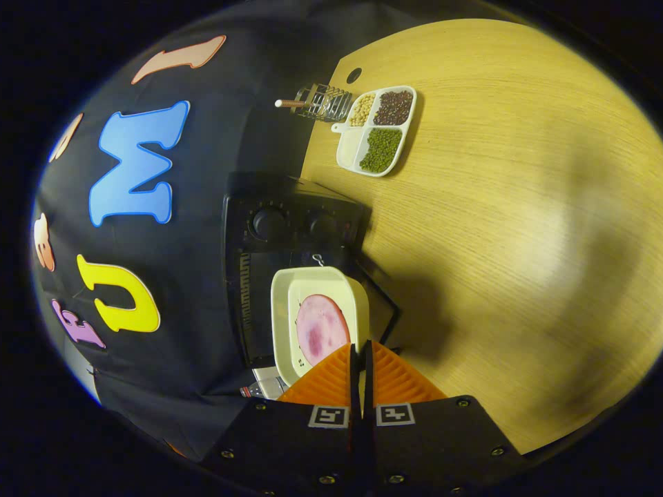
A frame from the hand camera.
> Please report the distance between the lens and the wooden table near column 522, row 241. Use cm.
12.5 centimeters
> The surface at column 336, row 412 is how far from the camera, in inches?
2.4 inches
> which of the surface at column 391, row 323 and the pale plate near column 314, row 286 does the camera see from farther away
the surface at column 391, row 323
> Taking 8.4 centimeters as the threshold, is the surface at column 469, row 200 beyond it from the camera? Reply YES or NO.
YES
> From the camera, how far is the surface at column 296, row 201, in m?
0.235 meters
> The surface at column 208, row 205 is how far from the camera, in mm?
477 millimeters
